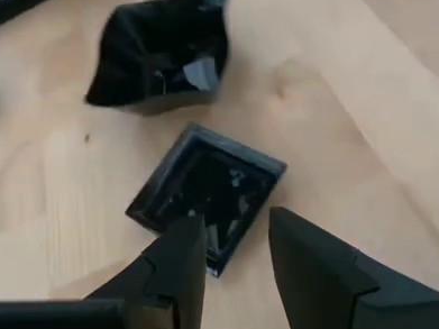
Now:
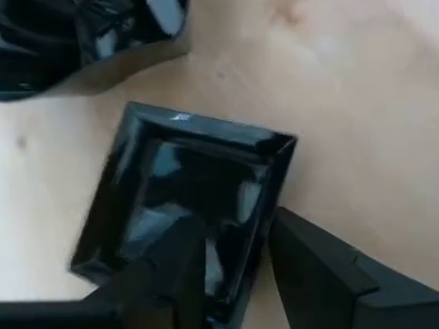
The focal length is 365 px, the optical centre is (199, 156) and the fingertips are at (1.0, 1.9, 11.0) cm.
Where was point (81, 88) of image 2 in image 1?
[140, 110]
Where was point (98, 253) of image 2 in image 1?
[143, 211]
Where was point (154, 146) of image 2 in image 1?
[197, 154]
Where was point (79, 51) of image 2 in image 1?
[143, 86]
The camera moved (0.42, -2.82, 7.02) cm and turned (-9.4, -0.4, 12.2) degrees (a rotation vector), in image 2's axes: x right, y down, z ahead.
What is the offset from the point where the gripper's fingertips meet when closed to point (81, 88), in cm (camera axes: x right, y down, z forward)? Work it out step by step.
Same point in image 1: (140, 110)
Lens distortion: small
With the camera's turn undone = (140, 110) rotated by (9.4, 0.4, -12.2) degrees = (126, 62)
Parallax in x = 126 - 81 = 45 px
Pixels from centre = 126 - 199 = -73 px
Depth = (focal length · move right - pixels from centre · move ahead) / parallax = (365 · 0.42 - (-73) · 7.02) / 45 = (153.3 - (-512.46)) / 45 = 665.76 / 45 = 14.8 cm
Right of the camera = (x - centre x) · depth / focal length = (81 - 199) · 14.8 / 365 = -4.8 cm
Down from the camera = (y - centre y) · depth / focal length = (88 - 156) · 14.8 / 365 = -2.8 cm
Offset = (right, down, depth) - fingertips = (-4.8, -2.8, 14.8) - (1.0, 1.9, 11.0) = (-5.8, -4.7, 3.8) cm
Would closing now pinch that exact spot? no
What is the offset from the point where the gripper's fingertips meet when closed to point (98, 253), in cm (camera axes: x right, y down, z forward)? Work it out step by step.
Same point in image 1: (143, 211)
Lens distortion: small
With the camera's turn undone = (143, 211) rotated by (9.4, 0.4, -12.2) degrees = (153, 161)
Parallax in y = 161 - 253 = -92 px
Pixels from centre = 161 - 156 = 5 px
Depth = (focal length · move down - pixels from centre · move ahead) / parallax = (365 · (-2.82) - 5 · 7.02) / (-92) = (-1029.3 - 35.1) / (-92) = -1064.4 / (-92) = 11.6 cm
Right of the camera = (x - centre x) · depth / focal length = (98 - 199) · 11.6 / 365 = -3.2 cm
Down from the camera = (y - centre y) · depth / focal length = (253 - 156) · 11.6 / 365 = 3.1 cm
Offset = (right, down, depth) - fingertips = (-3.2, 3.1, 11.6) - (1.0, 1.9, 11.0) = (-4.2, 1.2, 0.6) cm
Would closing now pinch that exact spot? maybe
